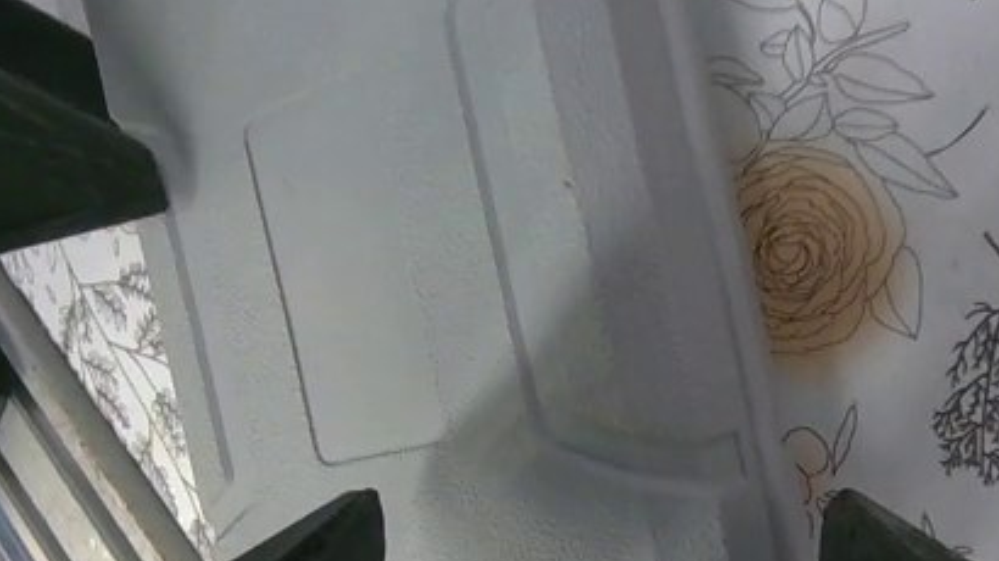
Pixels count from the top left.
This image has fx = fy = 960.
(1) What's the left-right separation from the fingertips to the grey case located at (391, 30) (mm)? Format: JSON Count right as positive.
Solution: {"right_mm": -34}
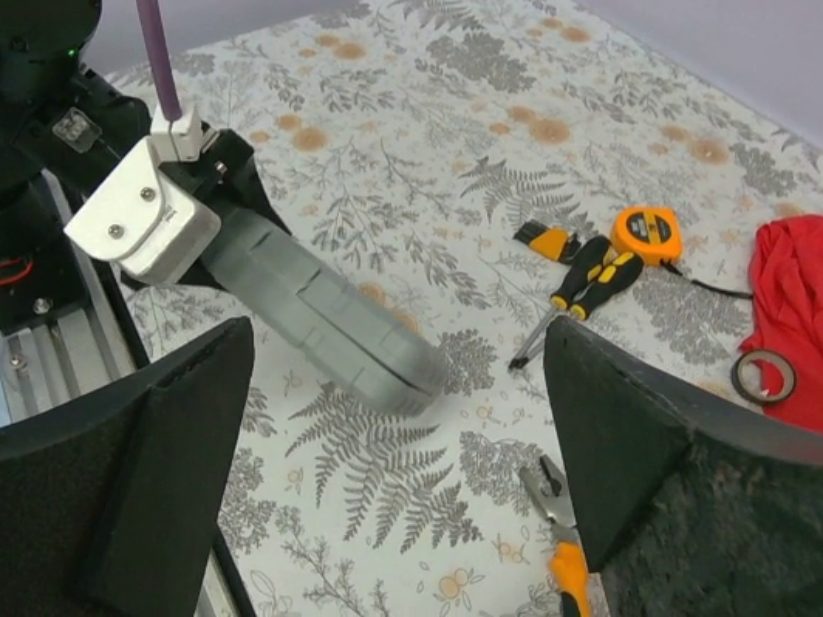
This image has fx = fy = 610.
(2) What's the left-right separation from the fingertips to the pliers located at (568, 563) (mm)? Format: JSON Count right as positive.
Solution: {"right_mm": 103}
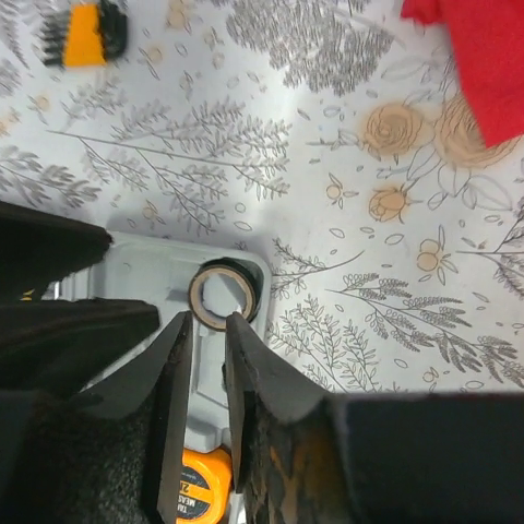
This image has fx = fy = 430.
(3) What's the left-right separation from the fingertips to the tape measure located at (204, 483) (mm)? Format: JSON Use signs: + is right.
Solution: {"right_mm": -3}
